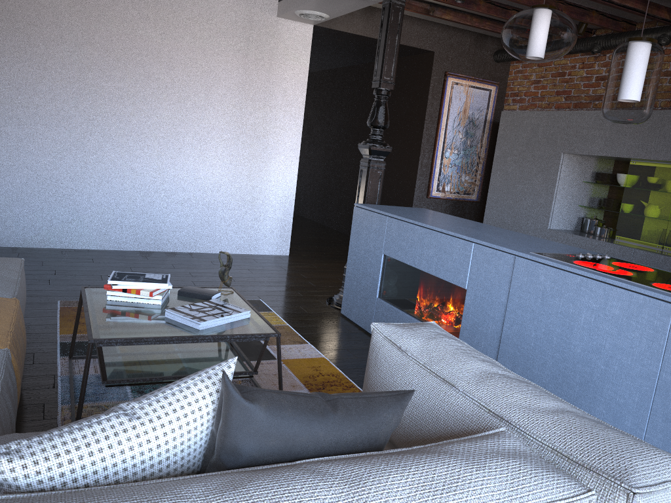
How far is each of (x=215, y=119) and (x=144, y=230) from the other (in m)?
1.29

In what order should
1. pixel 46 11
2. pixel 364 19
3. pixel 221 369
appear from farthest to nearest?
pixel 364 19 → pixel 46 11 → pixel 221 369

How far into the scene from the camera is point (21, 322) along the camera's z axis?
253cm

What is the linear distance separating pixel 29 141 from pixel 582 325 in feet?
15.6

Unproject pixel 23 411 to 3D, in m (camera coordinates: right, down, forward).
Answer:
(-1.28, 0.64, 2.39)

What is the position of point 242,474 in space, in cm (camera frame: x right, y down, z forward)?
(-16, 37, 99)

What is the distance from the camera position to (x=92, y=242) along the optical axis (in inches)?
216

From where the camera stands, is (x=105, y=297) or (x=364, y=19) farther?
(x=364, y=19)

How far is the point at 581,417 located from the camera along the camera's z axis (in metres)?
1.36

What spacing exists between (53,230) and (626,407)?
491cm

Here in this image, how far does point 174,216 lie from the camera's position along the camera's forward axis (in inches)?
227

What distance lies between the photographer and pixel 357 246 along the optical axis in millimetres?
4126

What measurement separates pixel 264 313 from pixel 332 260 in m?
2.33

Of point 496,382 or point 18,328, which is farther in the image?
point 18,328

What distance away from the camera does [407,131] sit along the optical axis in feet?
23.2

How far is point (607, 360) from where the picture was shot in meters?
2.25

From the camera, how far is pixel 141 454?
101 centimetres

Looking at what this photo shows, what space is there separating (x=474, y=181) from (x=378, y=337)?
561 cm

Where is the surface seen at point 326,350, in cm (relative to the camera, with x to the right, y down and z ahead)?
(-5, 58, 355)

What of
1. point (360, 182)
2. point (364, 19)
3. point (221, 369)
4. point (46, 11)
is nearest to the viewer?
point (221, 369)

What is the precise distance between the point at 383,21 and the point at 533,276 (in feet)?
8.25

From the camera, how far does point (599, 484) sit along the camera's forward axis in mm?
1144

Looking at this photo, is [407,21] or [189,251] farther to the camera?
[407,21]
